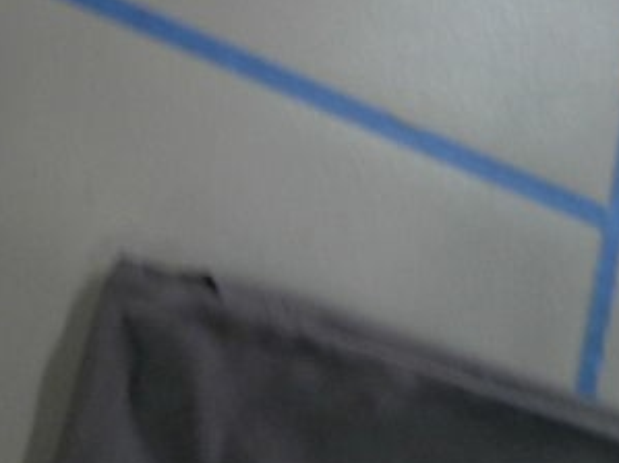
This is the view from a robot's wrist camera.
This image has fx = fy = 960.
1. Could you check if the spot at pixel <371, 120> is closer to the camera than 6.5 inches? (yes/no)
No.
2. From the viewpoint of this shot, is the spot at pixel <110, 120> under 5 inches away? (yes/no)
No.
3. The spot at pixel <162, 278> is how far from the camera (inches)? Number only.
13.0
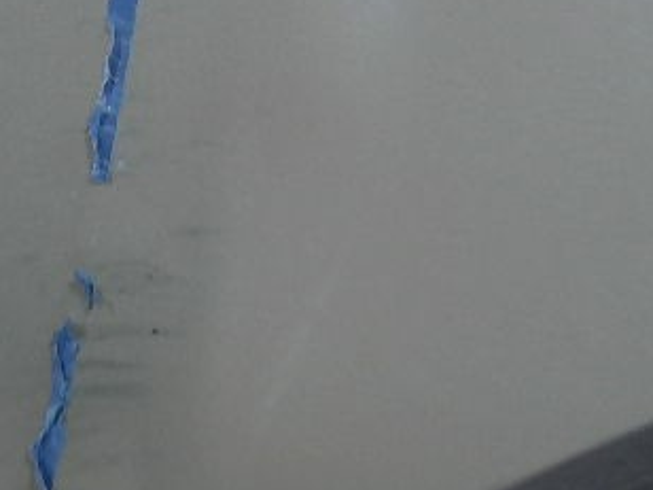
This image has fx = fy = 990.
4. Could you check if the spot at pixel <177, 457> is closer to the camera than 7 inches? (yes/no)
No.
5. From the viewpoint of this shot, is the spot at pixel <153, 236> under 20 inches away? (yes/no)
Yes.
6. The spot at pixel <43, 461> is how far from the camera (inches)? Number only.
11.3
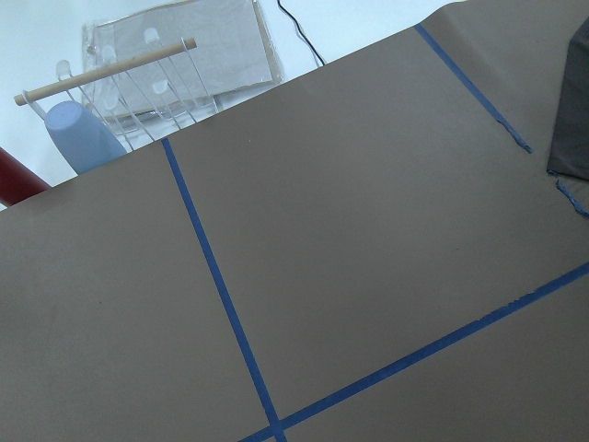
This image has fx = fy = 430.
7. Could you check if the spot at pixel <402, 255> is closer to the camera than 12 inches? (yes/no)
No.
8. From the viewpoint of this shot, is the spot at pixel <568, 126> under 10 inches away? (yes/no)
No.
9. The spot at pixel <51, 385> is how far from the camera (inches)? Number only.
18.6
